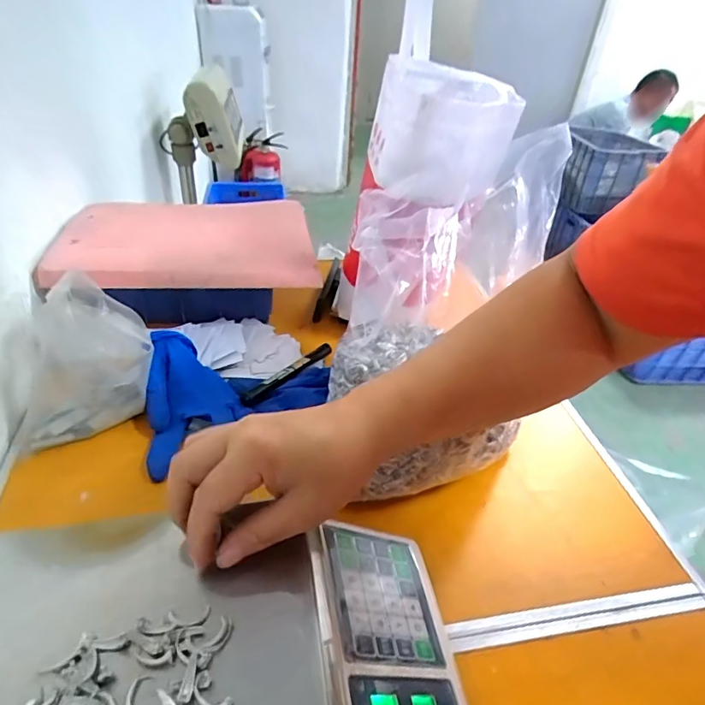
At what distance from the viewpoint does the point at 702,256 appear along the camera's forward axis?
0.226 m

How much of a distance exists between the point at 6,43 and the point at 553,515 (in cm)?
98.7

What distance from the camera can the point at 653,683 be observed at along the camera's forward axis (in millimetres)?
351

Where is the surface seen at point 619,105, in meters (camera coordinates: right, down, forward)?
(1.130, -1.044, 2.033)

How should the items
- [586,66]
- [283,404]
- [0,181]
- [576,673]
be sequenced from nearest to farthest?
[576,673], [283,404], [0,181], [586,66]

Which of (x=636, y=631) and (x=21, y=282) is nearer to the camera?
(x=636, y=631)

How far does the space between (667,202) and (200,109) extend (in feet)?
3.311

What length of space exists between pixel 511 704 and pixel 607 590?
0.423 feet

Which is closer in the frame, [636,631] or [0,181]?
[636,631]

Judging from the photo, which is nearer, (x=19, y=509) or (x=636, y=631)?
(x=636, y=631)

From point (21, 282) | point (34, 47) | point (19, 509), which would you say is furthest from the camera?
point (21, 282)

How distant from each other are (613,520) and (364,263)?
0.346 m

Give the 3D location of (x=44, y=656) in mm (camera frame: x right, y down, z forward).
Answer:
(-152, 151, 238)

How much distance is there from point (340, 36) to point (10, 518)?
6.041 feet

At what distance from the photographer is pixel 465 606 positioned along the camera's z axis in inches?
14.94

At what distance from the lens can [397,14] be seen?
1.859 m

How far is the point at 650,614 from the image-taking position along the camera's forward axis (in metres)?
0.386

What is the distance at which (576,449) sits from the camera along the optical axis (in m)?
0.532

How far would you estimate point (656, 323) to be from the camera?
27.8 cm

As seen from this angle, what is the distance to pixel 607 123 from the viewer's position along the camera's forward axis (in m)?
2.027

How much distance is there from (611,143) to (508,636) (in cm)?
223.0

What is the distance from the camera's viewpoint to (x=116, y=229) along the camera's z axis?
62.4 cm

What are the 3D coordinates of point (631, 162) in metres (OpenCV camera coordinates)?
(1.030, -0.699, 1.773)
